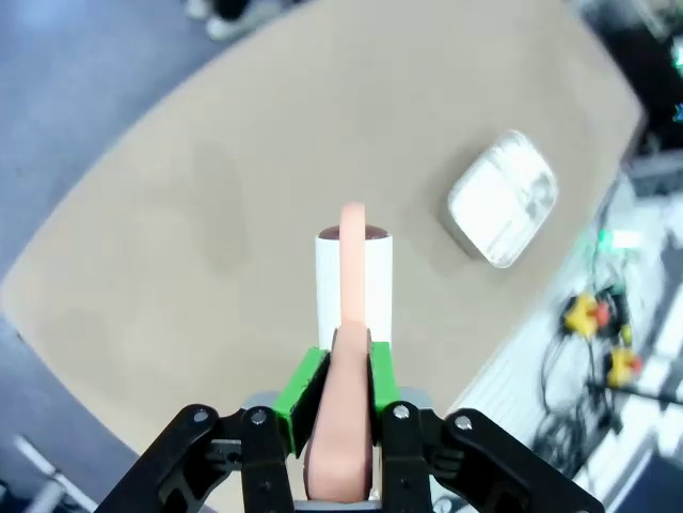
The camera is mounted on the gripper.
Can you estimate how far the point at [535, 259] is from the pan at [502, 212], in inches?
about 4.5 in
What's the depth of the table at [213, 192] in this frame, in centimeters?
about 45.6 cm
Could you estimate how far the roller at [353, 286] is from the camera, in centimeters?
about 17.7 cm
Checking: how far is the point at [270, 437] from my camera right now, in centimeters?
about 9.6 cm
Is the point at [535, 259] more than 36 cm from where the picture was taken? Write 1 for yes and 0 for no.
1
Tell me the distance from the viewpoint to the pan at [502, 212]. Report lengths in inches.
about 20.9 in
